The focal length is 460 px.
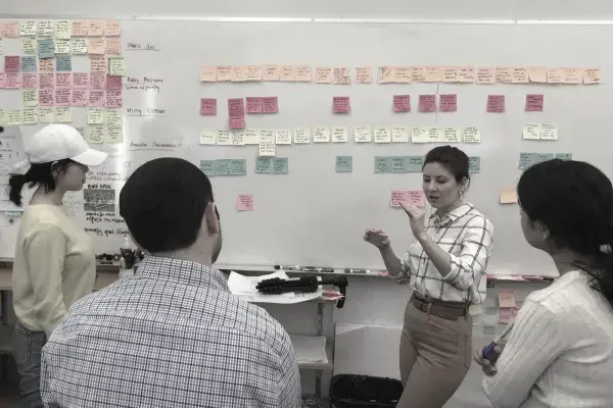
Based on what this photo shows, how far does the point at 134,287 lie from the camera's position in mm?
859

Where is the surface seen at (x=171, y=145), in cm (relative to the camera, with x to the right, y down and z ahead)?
(-78, -34, 267)

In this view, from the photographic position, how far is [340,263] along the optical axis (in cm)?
268

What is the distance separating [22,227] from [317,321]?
1.68 metres

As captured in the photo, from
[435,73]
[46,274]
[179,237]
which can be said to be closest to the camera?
[179,237]

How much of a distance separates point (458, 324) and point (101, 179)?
2096mm

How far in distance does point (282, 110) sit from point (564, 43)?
159 cm

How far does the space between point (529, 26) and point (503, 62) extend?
0.24 m

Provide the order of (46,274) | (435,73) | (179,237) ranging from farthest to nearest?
(435,73)
(46,274)
(179,237)

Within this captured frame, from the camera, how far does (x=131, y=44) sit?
263cm

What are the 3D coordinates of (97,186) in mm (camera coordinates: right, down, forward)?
(-1227, -105, 2711)

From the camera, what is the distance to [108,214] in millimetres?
2730

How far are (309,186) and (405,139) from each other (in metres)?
0.60

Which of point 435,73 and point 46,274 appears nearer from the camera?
point 46,274

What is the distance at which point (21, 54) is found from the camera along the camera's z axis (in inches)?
105

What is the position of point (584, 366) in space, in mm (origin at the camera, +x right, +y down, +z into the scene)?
(605, 354, 1004)

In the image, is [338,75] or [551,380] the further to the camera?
[338,75]

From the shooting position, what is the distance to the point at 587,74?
2525 millimetres

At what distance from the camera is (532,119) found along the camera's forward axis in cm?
255

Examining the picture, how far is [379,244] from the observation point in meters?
2.05

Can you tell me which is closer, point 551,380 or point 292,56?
point 551,380

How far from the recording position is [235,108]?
8.60ft

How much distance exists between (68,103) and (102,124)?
23 centimetres
